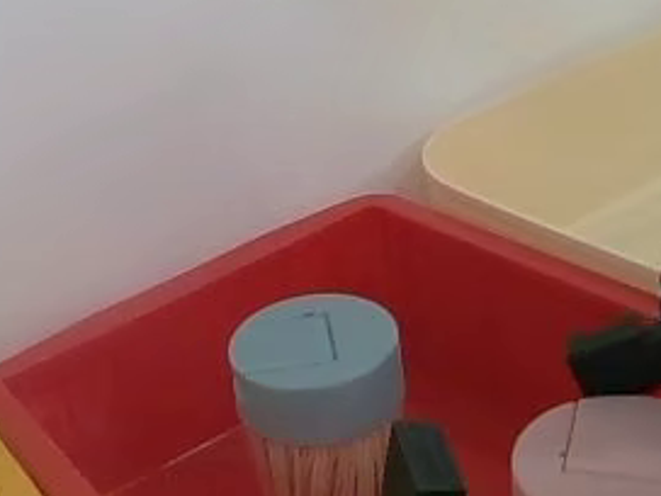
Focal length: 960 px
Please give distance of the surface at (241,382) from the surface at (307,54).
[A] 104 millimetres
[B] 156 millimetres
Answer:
B
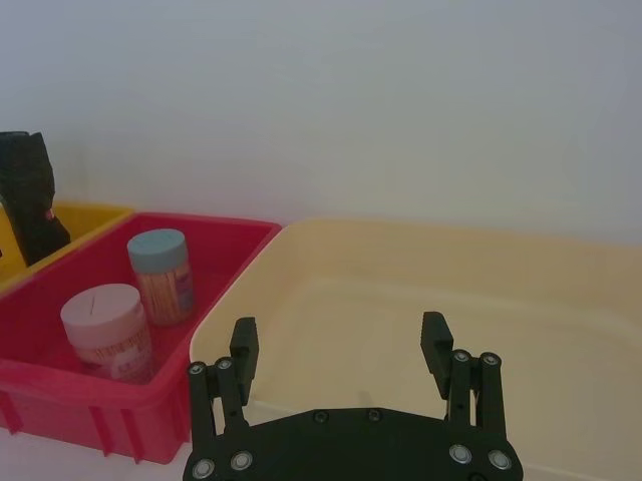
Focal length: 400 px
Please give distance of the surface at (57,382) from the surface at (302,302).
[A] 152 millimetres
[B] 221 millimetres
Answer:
B
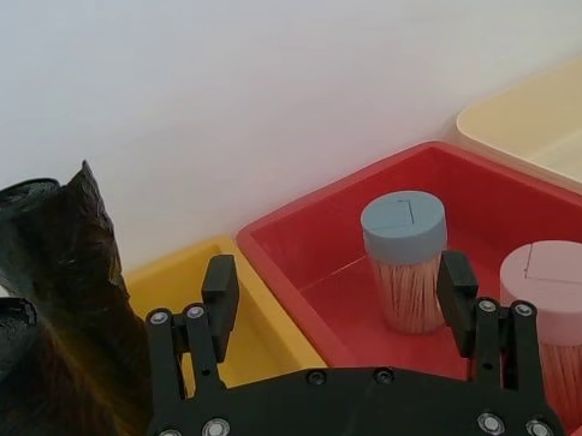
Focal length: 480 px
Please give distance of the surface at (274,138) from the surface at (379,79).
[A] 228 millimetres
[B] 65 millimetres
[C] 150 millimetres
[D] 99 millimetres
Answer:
D
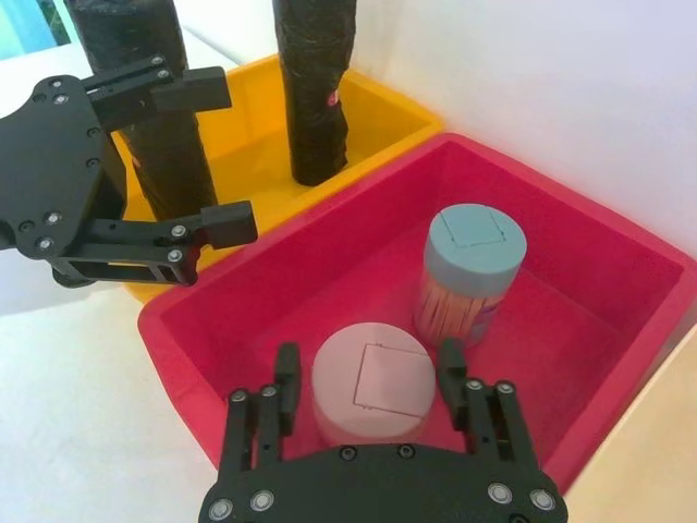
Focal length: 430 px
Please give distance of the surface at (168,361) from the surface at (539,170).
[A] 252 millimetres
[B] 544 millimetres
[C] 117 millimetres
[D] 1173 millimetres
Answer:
A
